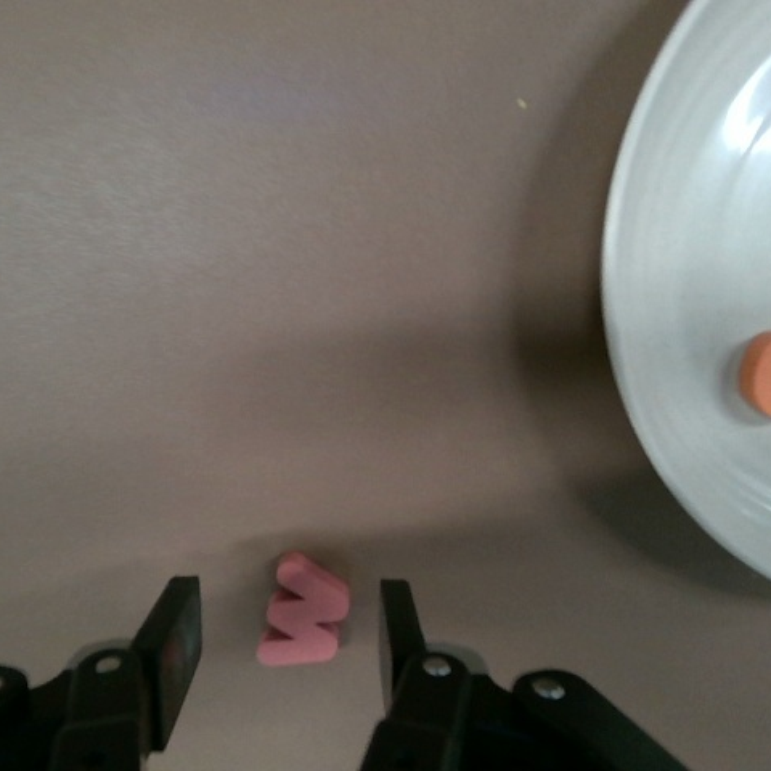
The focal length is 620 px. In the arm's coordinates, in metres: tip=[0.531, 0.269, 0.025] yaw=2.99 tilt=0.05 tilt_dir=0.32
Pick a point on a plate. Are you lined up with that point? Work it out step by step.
Plate: pixel (723, 228)
Where the gripper would land: (300, 575)
Gap right in the picture ≈ 0.117 m
Gap up in the picture ≈ 0.100 m
Picture right, in the arm's axes = (cos(yaw), sin(yaw)) = (cos(2.99), sin(2.99)) = (-0.989, 0.151)
Picture up, in the arm's axes = (-sin(yaw), cos(yaw)) = (-0.151, -0.989)
Move = gap right × picture right + gap up × picture up = 0.117 × (-0.989, 0.151) + 0.100 × (-0.151, -0.989) = (-0.131, -0.081) m
Goal = tip + move = (0.531, 0.269) + (-0.131, -0.081) = (0.400, 0.188) m
Length of the move = √((-0.131)² + (-0.081)²) = 0.154 m
Lined up (within 0.02 m)? 0.154 ≥ 0.02, so no
